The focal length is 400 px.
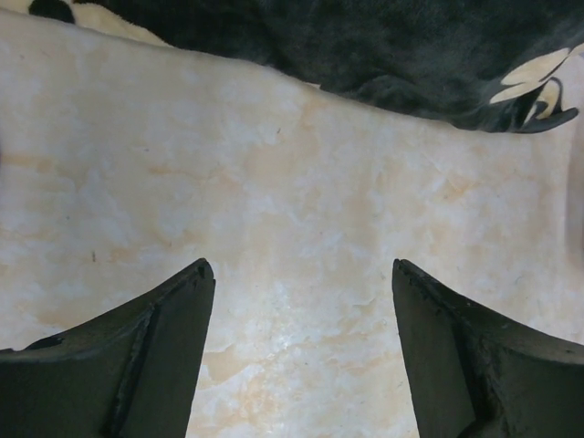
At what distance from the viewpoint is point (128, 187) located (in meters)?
0.309

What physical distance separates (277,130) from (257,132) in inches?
0.77

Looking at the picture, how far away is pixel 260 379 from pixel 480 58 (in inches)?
12.33

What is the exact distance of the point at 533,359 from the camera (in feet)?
0.198

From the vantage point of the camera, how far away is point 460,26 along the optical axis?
259mm

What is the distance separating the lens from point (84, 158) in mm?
298

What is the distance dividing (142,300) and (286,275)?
0.258m

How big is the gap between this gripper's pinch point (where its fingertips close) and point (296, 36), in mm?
200

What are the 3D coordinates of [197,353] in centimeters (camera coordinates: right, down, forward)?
(-3.0, 4.3, 12.7)

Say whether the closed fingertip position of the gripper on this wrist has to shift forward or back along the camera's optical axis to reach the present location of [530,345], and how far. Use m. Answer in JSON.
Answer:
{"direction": "back", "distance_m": 0.077}

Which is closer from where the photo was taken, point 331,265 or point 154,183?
point 154,183

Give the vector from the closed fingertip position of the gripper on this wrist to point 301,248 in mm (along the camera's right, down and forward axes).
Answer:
(5, 8, 216)

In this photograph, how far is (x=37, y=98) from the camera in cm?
28.8

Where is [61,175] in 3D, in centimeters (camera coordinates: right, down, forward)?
(-16.9, -3.2, 29.2)

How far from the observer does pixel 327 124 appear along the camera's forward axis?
1.255 ft

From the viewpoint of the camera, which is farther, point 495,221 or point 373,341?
point 495,221

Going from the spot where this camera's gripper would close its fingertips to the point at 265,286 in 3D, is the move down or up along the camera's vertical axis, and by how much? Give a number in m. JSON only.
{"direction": "down", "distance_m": 0.041}

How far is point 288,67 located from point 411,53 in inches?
3.93

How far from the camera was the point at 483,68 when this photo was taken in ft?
0.980

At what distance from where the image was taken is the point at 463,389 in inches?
3.31

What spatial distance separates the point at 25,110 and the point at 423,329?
30.7cm

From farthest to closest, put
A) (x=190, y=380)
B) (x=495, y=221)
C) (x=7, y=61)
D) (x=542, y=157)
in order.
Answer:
(x=542, y=157) → (x=495, y=221) → (x=7, y=61) → (x=190, y=380)

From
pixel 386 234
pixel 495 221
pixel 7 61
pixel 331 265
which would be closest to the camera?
pixel 7 61

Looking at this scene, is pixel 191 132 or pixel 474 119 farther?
pixel 474 119

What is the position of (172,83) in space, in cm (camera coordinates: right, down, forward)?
(-9.8, -11.2, 32.7)

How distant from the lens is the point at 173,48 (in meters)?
0.329

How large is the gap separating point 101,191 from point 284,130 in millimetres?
163
